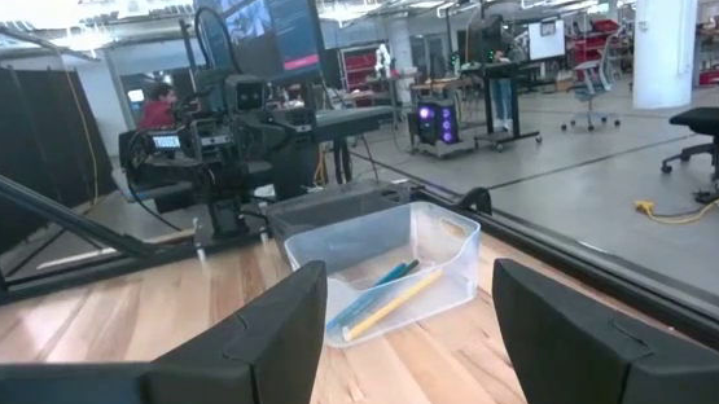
Q1. depth of the surface at 706,281
a. 1.90 meters
b. 5.64 meters
c. 1.10 meters
d. 3.27 meters
A1. a. 1.90 meters

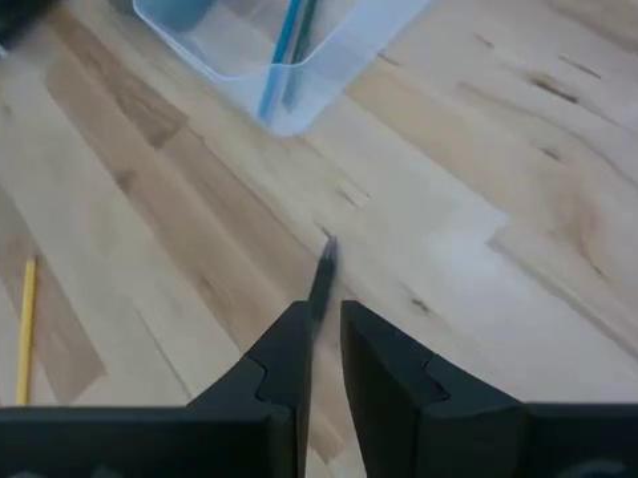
Q2. depth of the surface at 324,348
a. 0.03 meters
b. 0.06 meters
c. 0.26 meters
d. 0.13 meters
A2. c. 0.26 meters

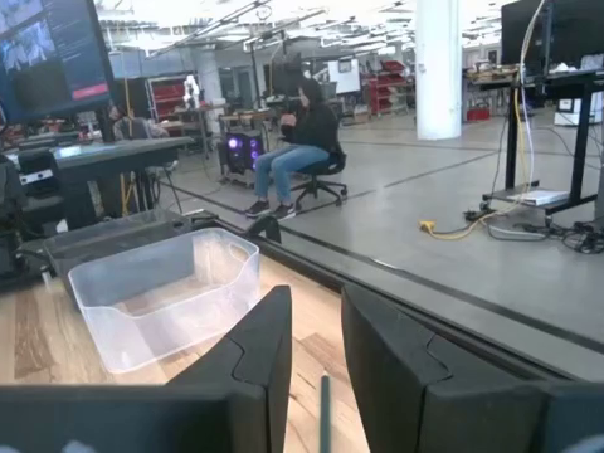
Q3. depth of the surface at 233,71
a. 5.30 meters
b. 7.90 meters
A3. a. 5.30 meters

